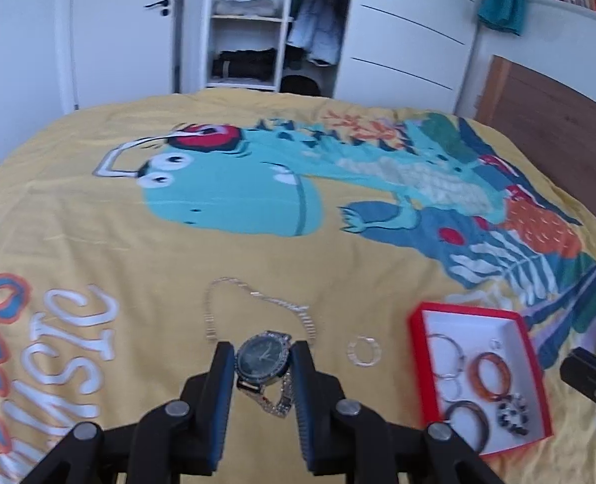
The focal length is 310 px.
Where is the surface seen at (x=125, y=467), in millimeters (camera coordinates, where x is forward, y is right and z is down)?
(55, -44, 59)

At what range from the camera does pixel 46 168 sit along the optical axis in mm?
533

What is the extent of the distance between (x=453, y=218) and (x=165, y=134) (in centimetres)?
72.3

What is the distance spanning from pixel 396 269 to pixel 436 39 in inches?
59.98

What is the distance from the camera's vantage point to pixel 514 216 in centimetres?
67.3

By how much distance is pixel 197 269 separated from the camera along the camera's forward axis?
388 mm

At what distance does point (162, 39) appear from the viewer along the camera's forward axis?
55.88 inches

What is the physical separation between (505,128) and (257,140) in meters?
1.232

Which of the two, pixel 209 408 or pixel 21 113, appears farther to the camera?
pixel 21 113

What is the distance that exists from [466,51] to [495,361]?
1.720 meters

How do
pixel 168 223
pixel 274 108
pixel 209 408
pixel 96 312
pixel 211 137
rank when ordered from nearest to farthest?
pixel 209 408 → pixel 96 312 → pixel 168 223 → pixel 211 137 → pixel 274 108

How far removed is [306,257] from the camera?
0.440 metres

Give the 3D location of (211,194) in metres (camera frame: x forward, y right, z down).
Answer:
(0.523, -0.150, -0.085)

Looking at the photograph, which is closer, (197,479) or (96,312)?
(197,479)

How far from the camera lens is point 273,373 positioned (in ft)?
0.349

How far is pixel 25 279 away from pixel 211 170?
403 millimetres

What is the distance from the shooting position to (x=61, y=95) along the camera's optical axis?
1.559 m

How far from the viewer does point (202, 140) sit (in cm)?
68.8

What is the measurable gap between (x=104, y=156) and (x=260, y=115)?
18.37 inches

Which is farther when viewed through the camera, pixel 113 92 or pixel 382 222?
pixel 113 92

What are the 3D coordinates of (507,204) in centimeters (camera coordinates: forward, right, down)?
(71.2, 59.1, -11.9)

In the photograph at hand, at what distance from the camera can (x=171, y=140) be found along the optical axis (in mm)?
684

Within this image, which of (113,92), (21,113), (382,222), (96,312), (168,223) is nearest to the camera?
(96,312)
